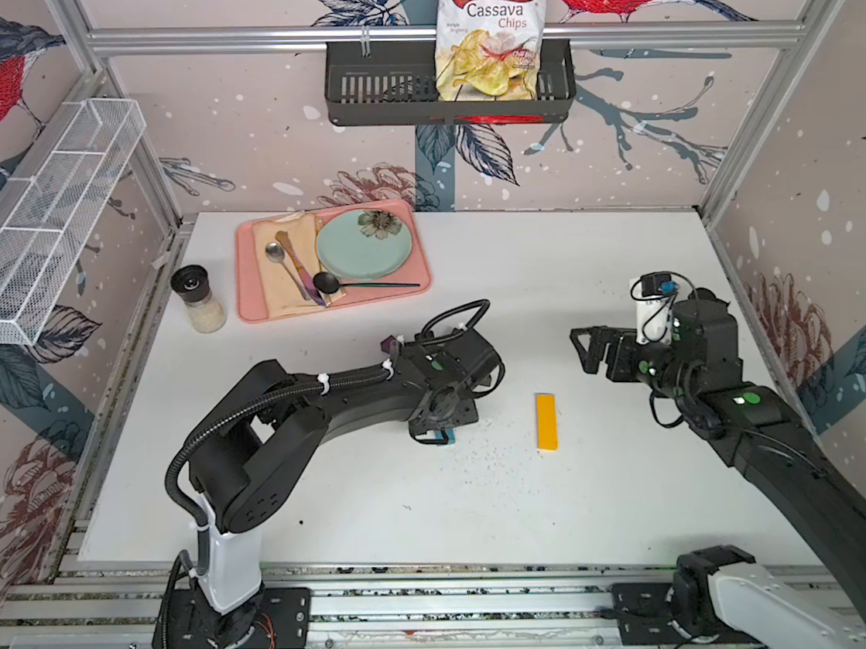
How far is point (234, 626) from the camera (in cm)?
64.4
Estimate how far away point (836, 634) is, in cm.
49.6
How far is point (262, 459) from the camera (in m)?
0.48
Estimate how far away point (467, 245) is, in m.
1.19
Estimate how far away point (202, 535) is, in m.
0.54
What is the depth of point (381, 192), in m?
1.23
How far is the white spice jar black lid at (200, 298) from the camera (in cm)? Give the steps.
Opposite edges: (181, 265), (218, 332)
Real size ≈ 14.2 cm
Size in the image = √((218 - 181)² + (332 - 265)²) = 77 px
Focal length ≈ 560 px
Distance from the camera = focal length · real size / size in the image = 560 · 14.2 / 77 = 103.3 cm
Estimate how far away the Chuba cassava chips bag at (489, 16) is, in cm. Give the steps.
Opposite edges: (434, 16), (544, 16)
Real size ≈ 16.8 cm
Size in the image = 544 - 434 = 110 px
Distance from the camera = focal length · real size / size in the image = 560 · 16.8 / 110 = 85.5 cm
